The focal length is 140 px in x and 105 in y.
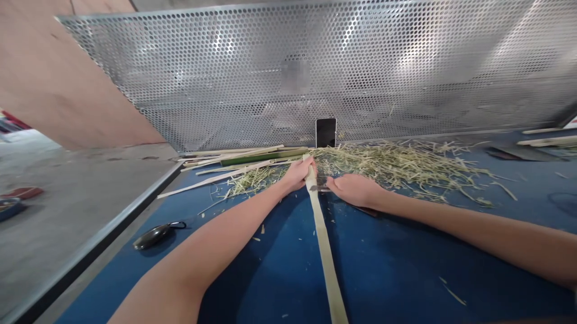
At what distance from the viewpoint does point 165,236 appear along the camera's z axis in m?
0.287

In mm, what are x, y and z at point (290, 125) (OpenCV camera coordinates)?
(26, -254, 733)

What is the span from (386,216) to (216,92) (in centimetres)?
77.7

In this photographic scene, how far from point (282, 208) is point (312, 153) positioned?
1.040ft

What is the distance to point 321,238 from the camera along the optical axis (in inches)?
9.89

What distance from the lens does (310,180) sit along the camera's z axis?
357mm

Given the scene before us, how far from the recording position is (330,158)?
0.526 m

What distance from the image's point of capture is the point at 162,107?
1.651 feet

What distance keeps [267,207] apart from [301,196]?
0.104 m

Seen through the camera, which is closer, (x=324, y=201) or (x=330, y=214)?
(x=330, y=214)

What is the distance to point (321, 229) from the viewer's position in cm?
26.2

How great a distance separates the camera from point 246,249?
26.3cm

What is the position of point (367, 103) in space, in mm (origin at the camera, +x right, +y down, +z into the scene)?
(434, -412, 738)

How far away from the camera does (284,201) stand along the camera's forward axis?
1.182 feet

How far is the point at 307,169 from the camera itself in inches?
15.11

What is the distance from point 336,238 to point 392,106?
907 millimetres

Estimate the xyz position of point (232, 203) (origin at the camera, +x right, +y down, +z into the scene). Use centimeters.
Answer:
(-13.9, 14.7, 37.0)

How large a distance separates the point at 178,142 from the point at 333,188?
26.28 inches

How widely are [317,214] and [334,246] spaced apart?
0.074 metres
